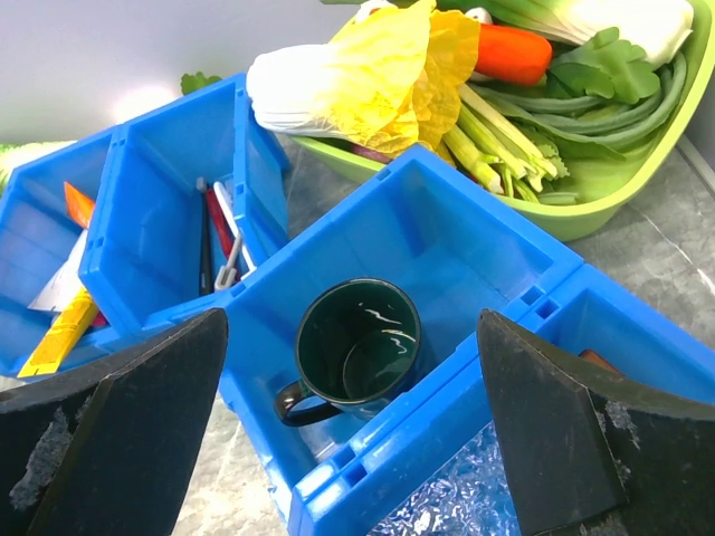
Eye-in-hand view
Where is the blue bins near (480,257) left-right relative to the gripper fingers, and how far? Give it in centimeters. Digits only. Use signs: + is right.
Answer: +9.5
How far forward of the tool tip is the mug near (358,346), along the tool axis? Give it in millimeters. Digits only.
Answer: 101
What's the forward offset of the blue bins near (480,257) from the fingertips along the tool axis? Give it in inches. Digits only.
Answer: 5.7
